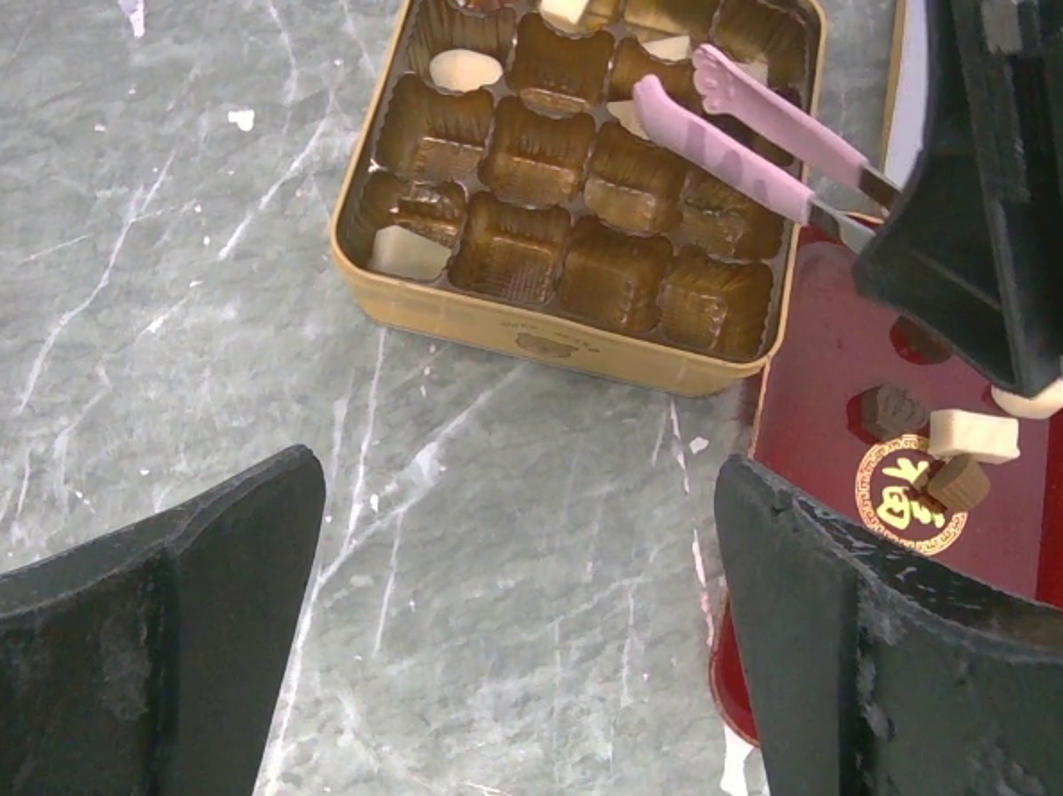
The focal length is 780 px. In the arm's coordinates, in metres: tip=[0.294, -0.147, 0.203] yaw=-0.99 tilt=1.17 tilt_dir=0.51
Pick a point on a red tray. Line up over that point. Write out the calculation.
Red tray: pixel (1026, 541)
Where the gripper would land: (460, 529)
Offset right in the image ≈ 0.262 m
Offset up in the image ≈ -0.001 m
Image right, in the arm's axes = (cos(yaw), sin(yaw)) = (cos(-0.99), sin(-0.99)) = (0.549, -0.836)
Image up, in the arm's axes = (-sin(yaw), cos(yaw)) = (0.836, 0.549)
Move = offset right * image right + offset up * image up = 0.262 * (0.549, -0.836) + (-0.001) * (0.836, 0.549) = (0.143, -0.220) m
New position = tip + move = (0.294, -0.147) + (0.143, -0.220) = (0.437, -0.367) m
Length of the move = sqrt(0.143^2 + (-0.220)^2) = 0.262 m
Lined up before moving (within 0.02 m)? 0.262 >= 0.02, so no
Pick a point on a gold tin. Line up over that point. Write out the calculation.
Gold tin: pixel (614, 276)
Where the gripper would land: (460, 529)
Offset right in the image ≈ 0.063 m
Offset up in the image ≈ 0.112 m
Image right, in the arm's axes = (cos(yaw), sin(yaw)) = (cos(-0.99), sin(-0.99)) = (0.549, -0.836)
Image up, in the arm's axes = (-sin(yaw), cos(yaw)) = (0.836, 0.549)
Move = offset right * image right + offset up * image up = 0.063 * (0.549, -0.836) + 0.112 * (0.836, 0.549) = (0.128, 0.009) m
New position = tip + move = (0.294, -0.147) + (0.128, 0.009) = (0.422, -0.138) m
Length of the move = sqrt(0.128^2 + 0.009^2) = 0.128 m
Lined up before moving (within 0.02 m)? 0.128 >= 0.02, so no
